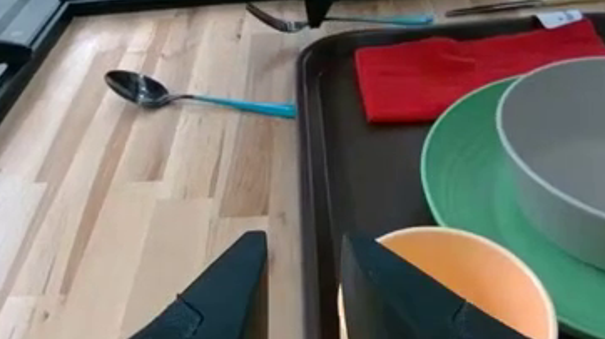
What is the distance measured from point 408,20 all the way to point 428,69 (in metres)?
0.117

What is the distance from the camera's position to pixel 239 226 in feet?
1.311

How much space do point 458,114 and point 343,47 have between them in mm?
182

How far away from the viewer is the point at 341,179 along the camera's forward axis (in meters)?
0.428

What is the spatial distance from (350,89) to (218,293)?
457mm

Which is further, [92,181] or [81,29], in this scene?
[81,29]

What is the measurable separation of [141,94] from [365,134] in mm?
221

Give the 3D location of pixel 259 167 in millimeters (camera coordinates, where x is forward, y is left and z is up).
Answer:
(448, 36, 1)

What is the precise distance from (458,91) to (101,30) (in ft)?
1.456

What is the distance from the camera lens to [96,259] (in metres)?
0.383

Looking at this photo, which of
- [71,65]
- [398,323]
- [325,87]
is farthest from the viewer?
[71,65]

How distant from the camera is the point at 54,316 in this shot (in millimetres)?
347

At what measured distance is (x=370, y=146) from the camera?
457 millimetres

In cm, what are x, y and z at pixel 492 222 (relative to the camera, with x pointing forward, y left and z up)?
(37.8, -12.8, -3.6)

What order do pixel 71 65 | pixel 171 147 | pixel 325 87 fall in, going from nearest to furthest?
1. pixel 171 147
2. pixel 325 87
3. pixel 71 65

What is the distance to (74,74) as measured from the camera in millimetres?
589

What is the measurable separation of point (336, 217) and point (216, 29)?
1.126 ft

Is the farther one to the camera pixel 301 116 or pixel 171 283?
pixel 301 116

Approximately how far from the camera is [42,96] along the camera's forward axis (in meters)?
0.559

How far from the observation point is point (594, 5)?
60.5cm

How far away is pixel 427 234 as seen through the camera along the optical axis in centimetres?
25.9

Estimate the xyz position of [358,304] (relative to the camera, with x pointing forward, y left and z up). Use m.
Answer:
(0.094, -0.009, -0.023)

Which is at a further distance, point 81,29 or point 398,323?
point 81,29
